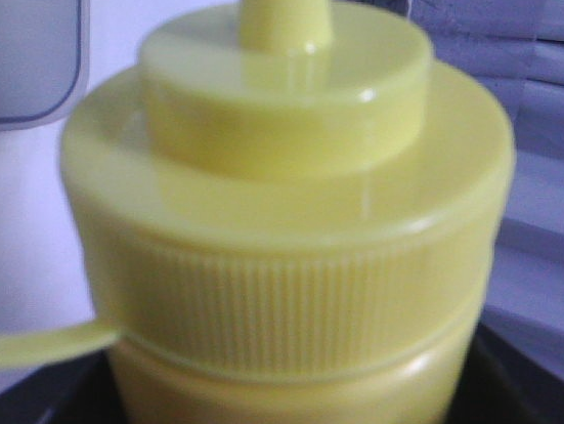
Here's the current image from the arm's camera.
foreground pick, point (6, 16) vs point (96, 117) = point (96, 117)
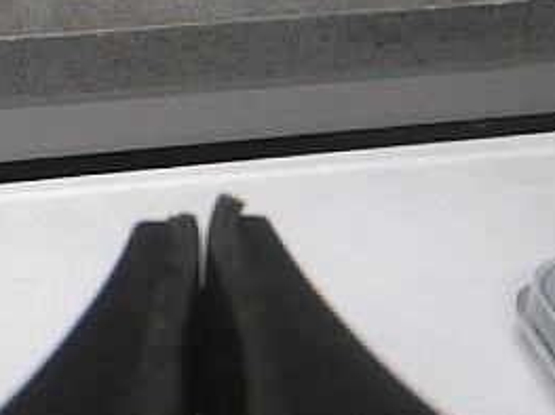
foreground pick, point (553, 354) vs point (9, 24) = point (553, 354)
